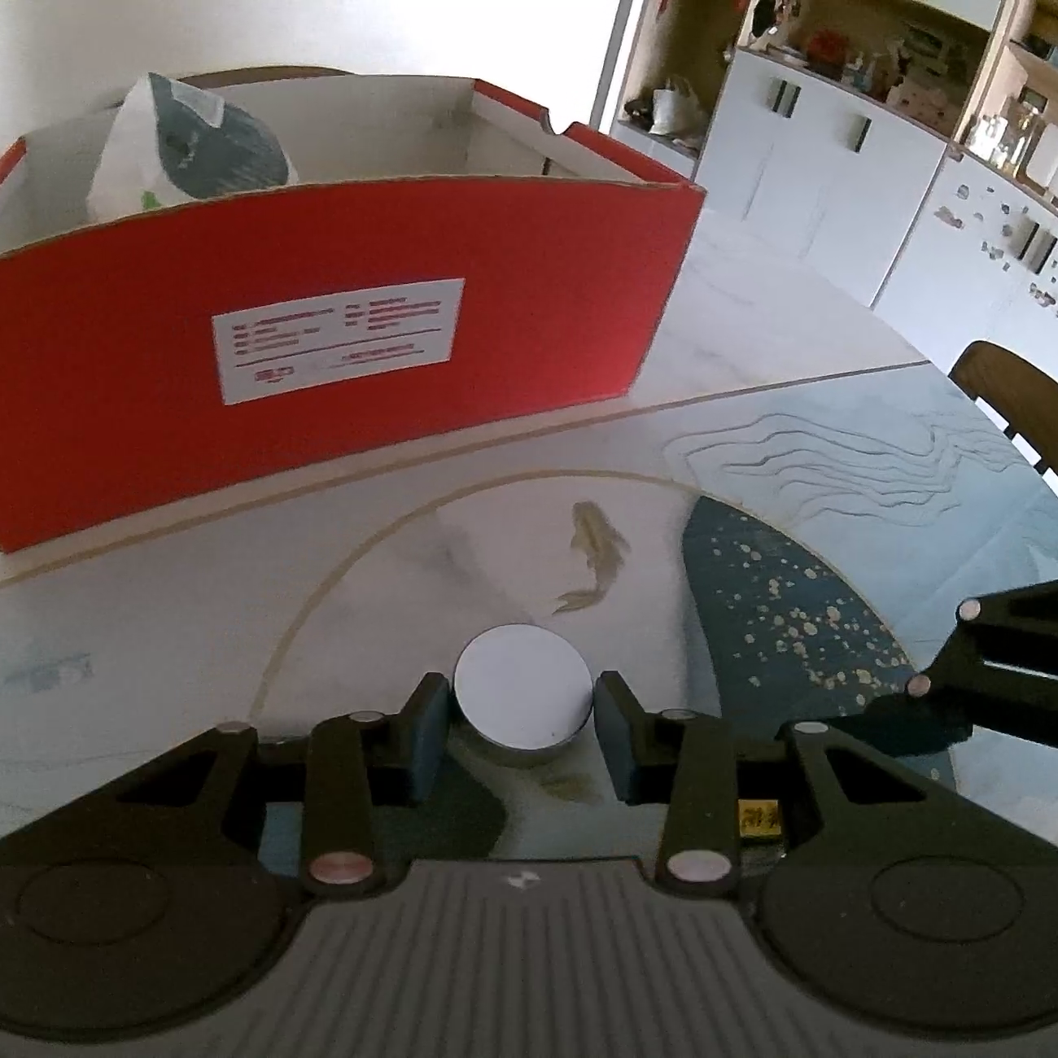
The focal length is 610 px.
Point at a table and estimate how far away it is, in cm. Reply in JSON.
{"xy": [80, 570], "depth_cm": 17.2}
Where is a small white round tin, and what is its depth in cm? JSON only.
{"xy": [524, 691], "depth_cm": 15.9}
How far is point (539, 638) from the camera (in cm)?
16.9
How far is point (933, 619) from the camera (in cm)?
23.1
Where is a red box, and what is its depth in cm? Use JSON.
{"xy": [284, 342], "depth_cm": 17.0}
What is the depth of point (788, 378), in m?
0.33
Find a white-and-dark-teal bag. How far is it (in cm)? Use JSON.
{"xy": [192, 146], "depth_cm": 16.8}
